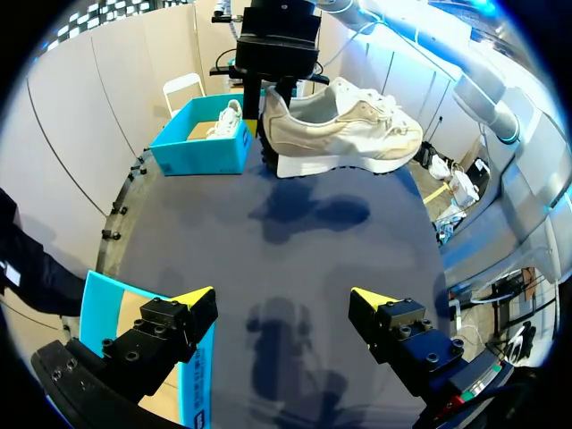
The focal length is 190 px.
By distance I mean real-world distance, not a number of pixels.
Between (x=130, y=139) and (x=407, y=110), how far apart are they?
333.7 centimetres

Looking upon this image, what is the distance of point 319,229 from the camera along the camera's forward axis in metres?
0.482

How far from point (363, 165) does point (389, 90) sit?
2243 mm

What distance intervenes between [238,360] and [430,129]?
115.51 inches

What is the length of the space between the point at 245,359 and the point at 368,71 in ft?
8.154

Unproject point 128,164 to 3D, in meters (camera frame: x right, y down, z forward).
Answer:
(-1.737, -0.605, 1.513)

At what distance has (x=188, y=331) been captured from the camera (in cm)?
6.9

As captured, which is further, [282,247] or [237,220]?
[237,220]

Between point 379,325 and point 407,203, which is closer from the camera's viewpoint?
point 379,325

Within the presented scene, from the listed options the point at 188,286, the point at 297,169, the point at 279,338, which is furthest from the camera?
the point at 188,286

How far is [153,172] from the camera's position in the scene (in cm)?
169.3

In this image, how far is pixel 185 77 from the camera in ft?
4.759

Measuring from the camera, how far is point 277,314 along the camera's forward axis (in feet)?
1.209

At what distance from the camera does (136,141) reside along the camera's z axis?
158.1 cm

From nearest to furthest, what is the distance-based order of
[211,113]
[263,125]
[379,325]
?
[379,325]
[263,125]
[211,113]

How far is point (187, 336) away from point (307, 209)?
1.530 ft

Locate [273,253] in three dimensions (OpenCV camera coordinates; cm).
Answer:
(-2.6, 8.1, 44.3)

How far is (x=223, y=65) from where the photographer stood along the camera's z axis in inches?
70.75

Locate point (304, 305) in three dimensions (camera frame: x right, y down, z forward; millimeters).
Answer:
(45, 187, 380)

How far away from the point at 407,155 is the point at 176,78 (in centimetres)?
285.2

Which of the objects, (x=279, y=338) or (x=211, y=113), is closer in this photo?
(x=279, y=338)

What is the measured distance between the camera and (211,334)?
0.326m

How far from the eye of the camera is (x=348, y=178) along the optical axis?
1.919 ft
